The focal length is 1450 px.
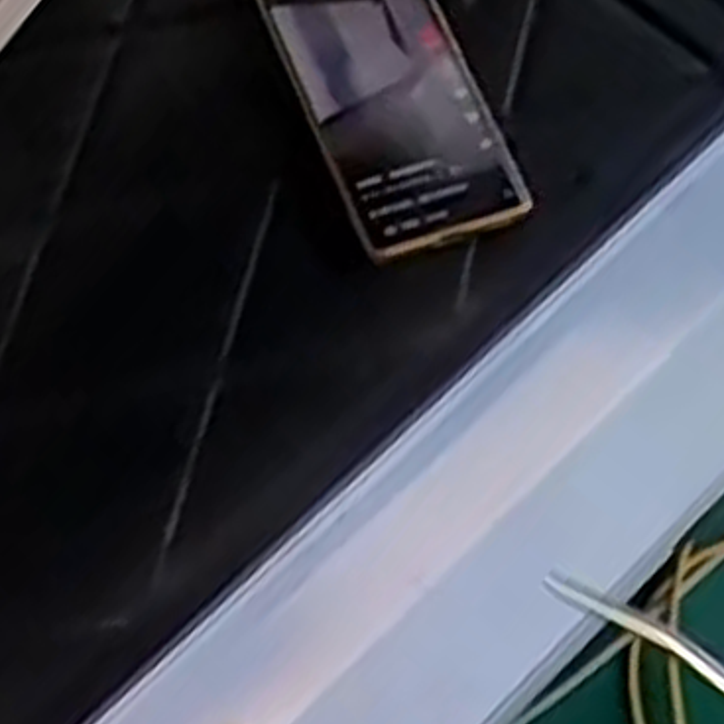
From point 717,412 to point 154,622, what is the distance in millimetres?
565

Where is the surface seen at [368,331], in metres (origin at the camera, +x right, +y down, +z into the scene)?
(0.003, -0.013, 0.623)

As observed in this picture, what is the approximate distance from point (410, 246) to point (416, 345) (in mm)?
42

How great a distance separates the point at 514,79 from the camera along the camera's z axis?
2.208 ft

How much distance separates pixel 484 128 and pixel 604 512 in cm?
49.3

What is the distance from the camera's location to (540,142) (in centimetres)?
67.5

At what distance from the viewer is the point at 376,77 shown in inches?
25.76

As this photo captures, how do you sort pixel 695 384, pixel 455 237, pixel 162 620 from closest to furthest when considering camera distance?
1. pixel 162 620
2. pixel 455 237
3. pixel 695 384

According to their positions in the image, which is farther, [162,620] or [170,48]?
[170,48]

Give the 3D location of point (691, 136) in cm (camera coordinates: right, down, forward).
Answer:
(14.7, -10.0, 67.3)

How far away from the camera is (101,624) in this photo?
0.555 meters

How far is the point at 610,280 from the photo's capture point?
678 mm

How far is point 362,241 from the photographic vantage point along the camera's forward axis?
2.043ft

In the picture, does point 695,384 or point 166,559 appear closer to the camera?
point 166,559

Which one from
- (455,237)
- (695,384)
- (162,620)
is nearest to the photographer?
(162,620)

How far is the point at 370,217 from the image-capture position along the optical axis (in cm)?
63.0

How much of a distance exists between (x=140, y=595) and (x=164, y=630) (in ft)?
0.055

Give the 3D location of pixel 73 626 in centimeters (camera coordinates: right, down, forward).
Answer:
(-11.2, 10.3, 55.4)

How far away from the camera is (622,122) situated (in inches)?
26.50

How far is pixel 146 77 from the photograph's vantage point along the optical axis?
661mm

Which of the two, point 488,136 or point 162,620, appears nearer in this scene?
point 162,620

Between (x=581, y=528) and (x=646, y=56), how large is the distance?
1.535 feet
